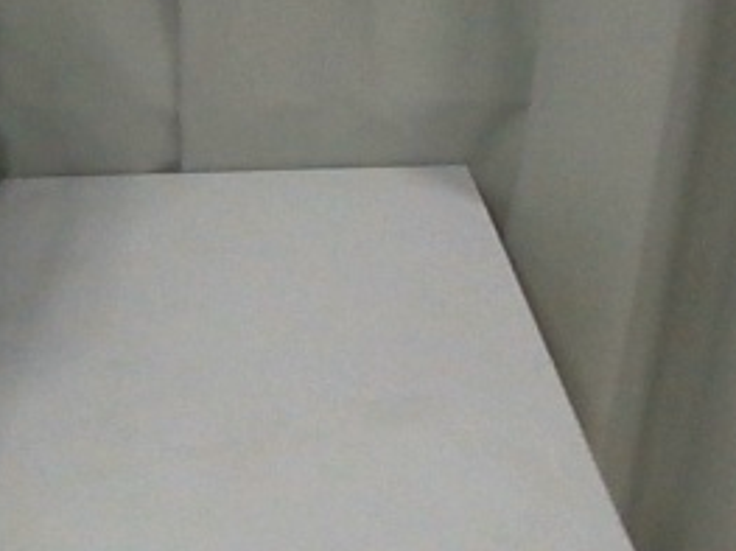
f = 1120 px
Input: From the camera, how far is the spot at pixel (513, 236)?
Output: 73.4 cm
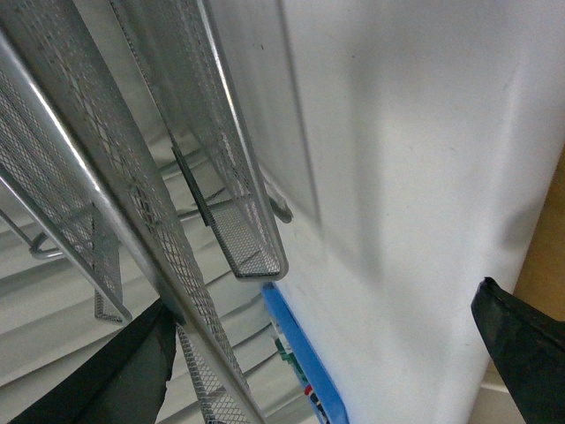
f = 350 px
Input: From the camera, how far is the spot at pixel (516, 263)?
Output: 11.0 cm
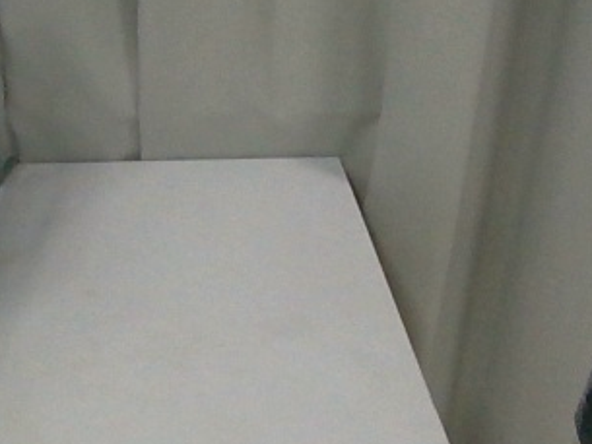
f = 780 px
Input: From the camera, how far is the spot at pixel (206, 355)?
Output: 50.5 cm
